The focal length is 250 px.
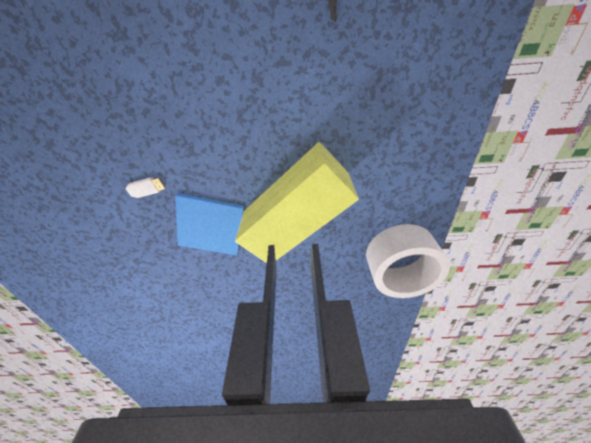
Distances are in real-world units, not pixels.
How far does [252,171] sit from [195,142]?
6.9cm

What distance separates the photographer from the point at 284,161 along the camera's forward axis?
0.291 m

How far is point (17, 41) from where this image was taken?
8.85 inches

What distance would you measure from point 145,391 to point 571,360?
2.765 m

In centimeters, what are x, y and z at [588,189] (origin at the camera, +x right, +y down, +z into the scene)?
(118.7, -12.9, 101.1)

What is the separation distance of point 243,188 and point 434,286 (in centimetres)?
29.3

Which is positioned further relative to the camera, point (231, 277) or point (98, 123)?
point (231, 277)

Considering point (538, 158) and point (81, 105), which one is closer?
point (81, 105)

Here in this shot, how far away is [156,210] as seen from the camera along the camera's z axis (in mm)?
332

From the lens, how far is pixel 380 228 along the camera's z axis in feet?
1.144

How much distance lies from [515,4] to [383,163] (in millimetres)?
164

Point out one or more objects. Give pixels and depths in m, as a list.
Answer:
- tile [208,223]: 0.336 m
- plug [145,187]: 0.303 m
- block [296,204]: 0.253 m

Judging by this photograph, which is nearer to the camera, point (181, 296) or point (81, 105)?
point (81, 105)

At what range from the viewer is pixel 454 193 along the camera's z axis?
316 millimetres

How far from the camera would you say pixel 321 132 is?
0.272 metres

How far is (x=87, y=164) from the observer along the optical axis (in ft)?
0.963

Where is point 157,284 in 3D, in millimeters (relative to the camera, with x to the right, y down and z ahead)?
(-231, 106, 418)

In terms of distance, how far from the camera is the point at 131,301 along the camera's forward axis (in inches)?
17.49
